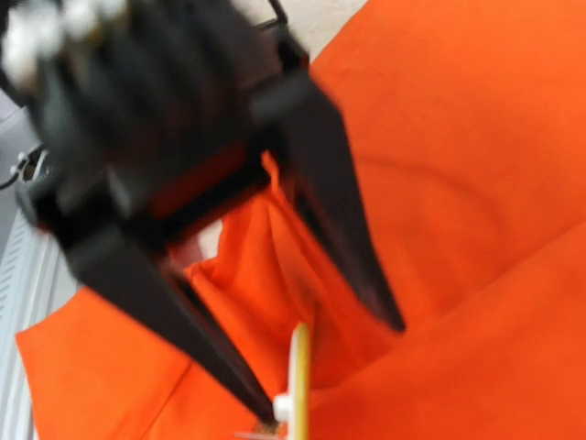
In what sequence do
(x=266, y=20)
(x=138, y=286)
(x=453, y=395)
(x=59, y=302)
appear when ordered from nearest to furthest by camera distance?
1. (x=138, y=286)
2. (x=453, y=395)
3. (x=59, y=302)
4. (x=266, y=20)

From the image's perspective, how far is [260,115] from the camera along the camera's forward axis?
0.13 m

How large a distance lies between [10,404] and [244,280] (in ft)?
0.62

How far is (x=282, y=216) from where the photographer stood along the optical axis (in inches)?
10.46

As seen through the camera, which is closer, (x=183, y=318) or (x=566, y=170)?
(x=183, y=318)

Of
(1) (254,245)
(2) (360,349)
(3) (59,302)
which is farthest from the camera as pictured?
(3) (59,302)

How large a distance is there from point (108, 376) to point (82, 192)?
0.16 m

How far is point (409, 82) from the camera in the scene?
30.0cm

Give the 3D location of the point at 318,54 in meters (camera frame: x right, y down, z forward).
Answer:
(0.024, -0.135, 0.369)

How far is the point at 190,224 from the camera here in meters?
0.17

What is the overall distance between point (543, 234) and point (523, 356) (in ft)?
0.19

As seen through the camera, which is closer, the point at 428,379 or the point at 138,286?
the point at 138,286

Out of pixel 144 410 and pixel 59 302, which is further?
pixel 59 302

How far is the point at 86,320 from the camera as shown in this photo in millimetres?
291

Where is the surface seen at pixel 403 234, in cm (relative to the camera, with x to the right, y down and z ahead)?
(5.7, 0.7, 23.0)

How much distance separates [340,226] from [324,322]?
91 millimetres

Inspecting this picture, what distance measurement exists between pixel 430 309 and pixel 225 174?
0.11m

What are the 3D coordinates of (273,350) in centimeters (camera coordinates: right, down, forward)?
(-0.7, 6.0, 21.2)

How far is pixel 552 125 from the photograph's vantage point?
0.752 feet

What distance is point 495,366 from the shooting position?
17.2cm

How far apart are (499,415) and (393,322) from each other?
0.208 feet

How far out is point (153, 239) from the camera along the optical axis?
0.16 metres

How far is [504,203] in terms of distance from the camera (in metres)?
0.21
